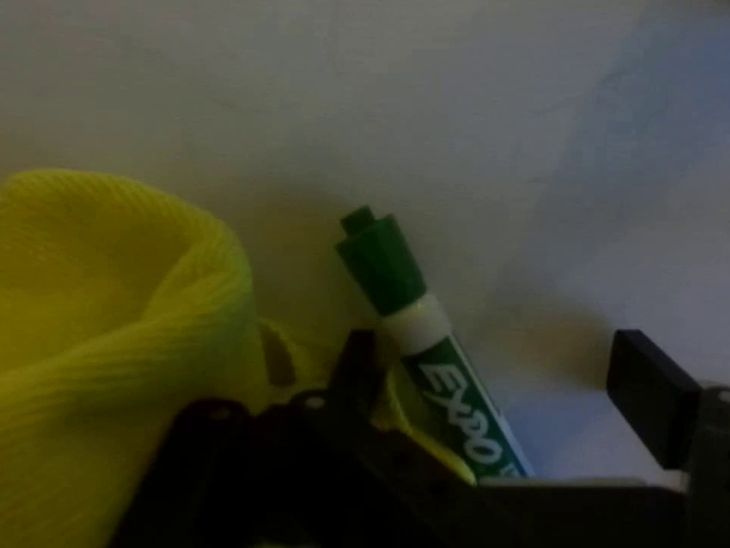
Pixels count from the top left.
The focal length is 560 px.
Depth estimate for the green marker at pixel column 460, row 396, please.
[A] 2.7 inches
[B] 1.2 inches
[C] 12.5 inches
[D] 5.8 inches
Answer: D
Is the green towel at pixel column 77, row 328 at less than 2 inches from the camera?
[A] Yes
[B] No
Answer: B
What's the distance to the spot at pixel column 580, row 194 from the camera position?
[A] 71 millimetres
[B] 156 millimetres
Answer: B
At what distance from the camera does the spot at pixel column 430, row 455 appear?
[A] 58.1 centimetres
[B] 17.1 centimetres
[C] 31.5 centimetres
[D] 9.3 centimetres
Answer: D
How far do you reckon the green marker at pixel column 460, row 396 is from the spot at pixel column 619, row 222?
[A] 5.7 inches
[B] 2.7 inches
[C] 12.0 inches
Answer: B
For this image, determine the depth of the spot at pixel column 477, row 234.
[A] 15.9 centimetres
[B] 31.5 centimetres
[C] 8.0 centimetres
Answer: A
